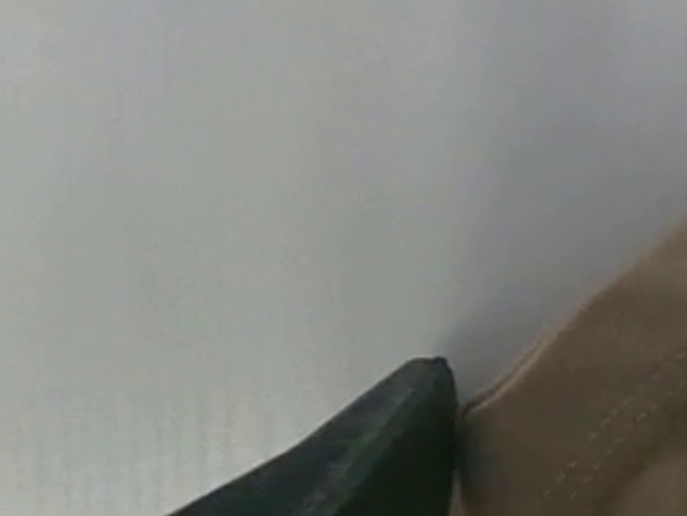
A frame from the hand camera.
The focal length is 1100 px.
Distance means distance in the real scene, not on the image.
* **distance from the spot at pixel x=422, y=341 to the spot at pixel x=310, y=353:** 1.5 cm
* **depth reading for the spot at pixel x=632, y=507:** 14.1 cm
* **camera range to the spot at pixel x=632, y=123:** 14.5 cm
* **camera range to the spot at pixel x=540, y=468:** 14.4 cm
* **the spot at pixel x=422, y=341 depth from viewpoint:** 15.2 cm
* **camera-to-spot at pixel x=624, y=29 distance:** 14.6 cm
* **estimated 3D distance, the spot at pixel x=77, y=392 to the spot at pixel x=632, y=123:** 8.4 cm
